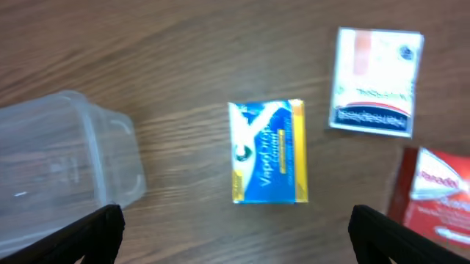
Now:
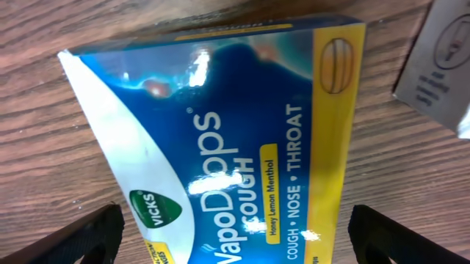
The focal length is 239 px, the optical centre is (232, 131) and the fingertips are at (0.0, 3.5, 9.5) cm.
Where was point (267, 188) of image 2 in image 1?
[281, 145]
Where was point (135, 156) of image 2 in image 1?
[242, 131]
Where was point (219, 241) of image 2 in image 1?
[263, 170]
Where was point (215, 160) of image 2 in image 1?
[266, 134]
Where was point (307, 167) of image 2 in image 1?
[293, 138]
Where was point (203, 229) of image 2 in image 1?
[258, 163]
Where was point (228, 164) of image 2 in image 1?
[269, 136]
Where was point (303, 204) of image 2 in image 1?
[293, 154]
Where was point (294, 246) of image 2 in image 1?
[290, 176]
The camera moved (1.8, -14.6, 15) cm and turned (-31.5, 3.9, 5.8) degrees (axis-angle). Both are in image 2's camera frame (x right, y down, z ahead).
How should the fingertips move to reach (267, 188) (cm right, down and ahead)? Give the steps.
In image 1: (281, 145)
Lens distortion: small
Corrected for the turn = (281, 145) rotated by (31.5, -3.9, -5.8) degrees = (263, -1)
Disparity in y = -1 - 188 = -189 px
Pixels from centre = -1 - 131 = -132 px
Depth = (focal length × move down - pixels from centre × move ahead) / disparity = (239 × (-14.6) - (-132) × 15) / (-189) = (-3489.4 - (-1980)) / (-189) = -1509.4 / (-189) = 8.0 cm
Right of the camera = (x - centre x) × depth / focal length = (267 - 232) × 8.0 / 239 = 1.2 cm
Down from the camera = (y - centre y) × depth / focal length = (188 - 131) × 8.0 / 239 = 1.9 cm
From the fingertips = (right, down, depth) - fingertips = (1.2, 1.9, 8.0) - (0.0, 3.5, 9.5) = (1.2, -1.6, -1.5) cm
Between the fingers? no
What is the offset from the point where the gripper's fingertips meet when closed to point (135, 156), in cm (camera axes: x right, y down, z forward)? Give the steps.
In image 1: (242, 131)
Lens distortion: small
Corrected for the turn = (242, 131) rotated by (31.5, -3.9, -5.8) degrees = (218, -16)
Disparity in y = -16 - 156 = -172 px
Pixels from centre = -16 - 131 = -147 px
Depth = (focal length × move down - pixels from centre × move ahead) / disparity = (239 × (-14.6) - (-147) × 15) / (-172) = (-3489.4 - (-2205)) / (-172) = -1284.4 / (-172) = 7.5 cm
Right of the camera = (x - centre x) × depth / focal length = (135 - 232) × 7.5 / 239 = -3.0 cm
Down from the camera = (y - centre y) × depth / focal length = (156 - 131) × 7.5 / 239 = 0.8 cm
From the fingertips = (right, down, depth) - fingertips = (-3.0, 0.8, 7.5) - (0.0, 3.5, 9.5) = (-3.0, -2.7, -2.0) cm
Between the fingers? no
